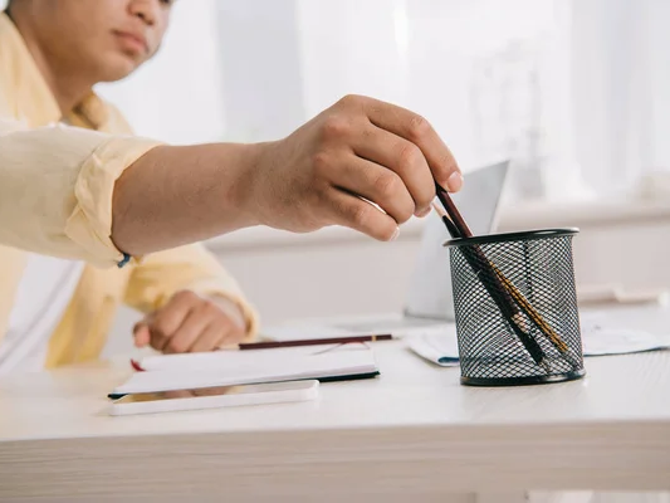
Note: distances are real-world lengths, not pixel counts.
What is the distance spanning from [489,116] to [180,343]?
155cm

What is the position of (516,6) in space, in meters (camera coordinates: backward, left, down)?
(-2.32, -0.48, -0.65)

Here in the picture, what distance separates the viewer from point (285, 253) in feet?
7.76

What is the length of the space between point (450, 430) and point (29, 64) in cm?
110

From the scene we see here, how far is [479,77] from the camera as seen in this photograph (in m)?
2.36

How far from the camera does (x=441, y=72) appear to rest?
2363 mm

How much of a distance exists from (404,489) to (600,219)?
1.83m

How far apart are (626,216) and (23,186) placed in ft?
5.71

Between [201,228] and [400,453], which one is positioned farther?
[201,228]

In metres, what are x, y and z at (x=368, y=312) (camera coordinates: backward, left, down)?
(-2.30, -0.09, 0.16)

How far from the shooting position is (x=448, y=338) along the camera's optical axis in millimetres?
930

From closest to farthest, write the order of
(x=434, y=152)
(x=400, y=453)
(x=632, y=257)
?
(x=400, y=453), (x=434, y=152), (x=632, y=257)

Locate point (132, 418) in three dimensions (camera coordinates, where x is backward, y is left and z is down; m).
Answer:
(-0.56, 0.13, 0.11)

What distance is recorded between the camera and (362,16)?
7.87ft

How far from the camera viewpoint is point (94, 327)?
156cm

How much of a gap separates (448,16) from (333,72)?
0.35 m

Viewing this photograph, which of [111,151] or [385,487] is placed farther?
[111,151]

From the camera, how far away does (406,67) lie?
237cm

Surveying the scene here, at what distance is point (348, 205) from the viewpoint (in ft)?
1.92

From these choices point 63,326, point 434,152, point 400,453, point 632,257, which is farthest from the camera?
point 632,257

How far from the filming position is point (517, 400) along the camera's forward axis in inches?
20.3

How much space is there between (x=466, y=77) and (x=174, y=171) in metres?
1.82

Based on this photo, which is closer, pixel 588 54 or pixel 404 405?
pixel 404 405
